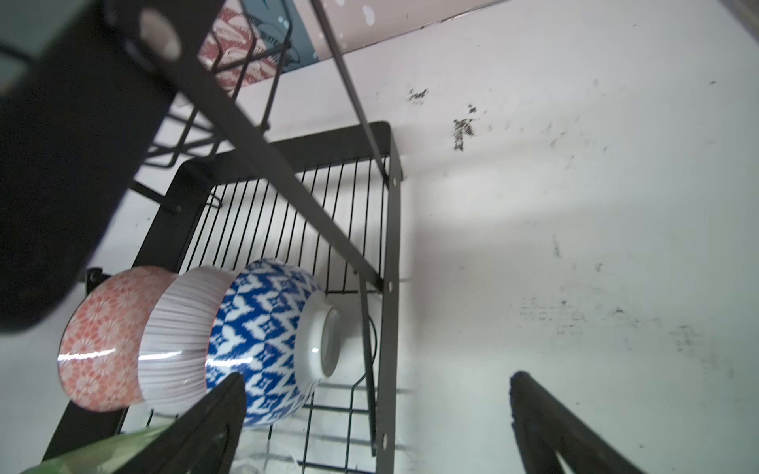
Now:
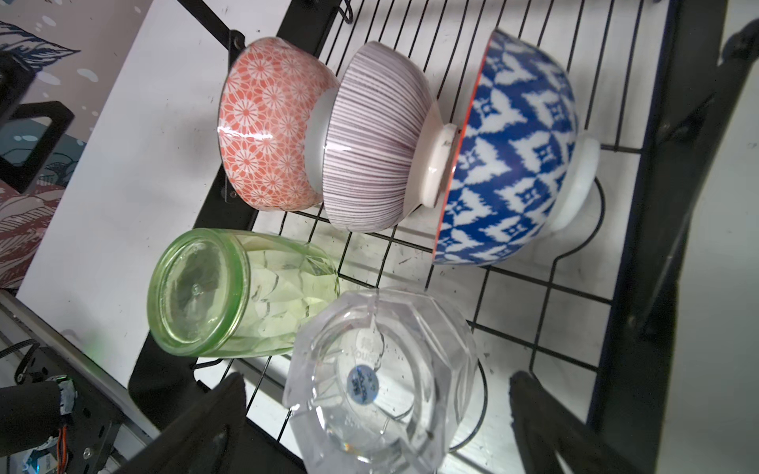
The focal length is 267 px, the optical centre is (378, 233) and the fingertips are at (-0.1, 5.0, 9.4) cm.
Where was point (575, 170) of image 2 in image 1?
[306, 332]
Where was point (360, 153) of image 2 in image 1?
[166, 367]
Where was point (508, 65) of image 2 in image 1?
[249, 281]
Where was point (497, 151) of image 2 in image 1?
[235, 331]
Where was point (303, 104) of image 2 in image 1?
[137, 325]
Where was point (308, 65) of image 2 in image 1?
[144, 290]
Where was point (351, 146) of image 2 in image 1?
[159, 365]
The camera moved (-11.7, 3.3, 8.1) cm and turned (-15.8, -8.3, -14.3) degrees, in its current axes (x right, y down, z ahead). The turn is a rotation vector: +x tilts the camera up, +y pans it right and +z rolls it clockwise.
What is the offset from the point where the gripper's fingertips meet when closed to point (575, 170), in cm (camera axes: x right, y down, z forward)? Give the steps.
In image 1: (306, 332)
Lens distortion: small
Corrected for the turn = (306, 332) rotated by (15.8, 8.3, 14.3) degrees = (337, 239)
Disparity in x = 337 − 575 = -238 px
Pixels from centre = 337 − 378 = -41 px
Depth = (focal length × move right − pixels from centre × move ahead) ÷ disparity = (267 × (-11.7) − (-41) × 8.1) ÷ (-238) = (-3123.9 − (-332.1)) ÷ (-238) = -2791.8 ÷ (-238) = 11.7 cm
Right of the camera ≈ 8.7 cm
Down from the camera ≈ -2.6 cm
Offset = (right, down, depth) − fingertips = (8.7, -2.6, 11.7) − (-0.1, 5.0, 9.4) = (8.8, -7.6, 2.3) cm
Between the fingers? no
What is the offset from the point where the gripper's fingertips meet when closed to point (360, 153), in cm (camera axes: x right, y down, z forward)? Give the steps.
In image 1: (166, 367)
Lens distortion: small
Corrected for the turn = (166, 367) rotated by (15.8, 8.3, 14.3) degrees = (220, 235)
Disparity in x = 220 − 360 = -140 px
Pixels from centre = 220 − 378 = -158 px
Depth = (focal length × move right − pixels from centre × move ahead) ÷ disparity = (267 × (-11.7) − (-158) × 8.1) ÷ (-140) = (-3123.9 − (-1279.8)) ÷ (-140) = -1844.1 ÷ (-140) = 13.2 cm
Right of the camera ≈ -0.9 cm
Down from the camera ≈ -3.7 cm
Offset = (right, down, depth) − fingertips = (-0.9, -3.7, 13.2) − (-0.1, 5.0, 9.4) = (-0.8, -8.7, 3.8) cm
Between the fingers? no
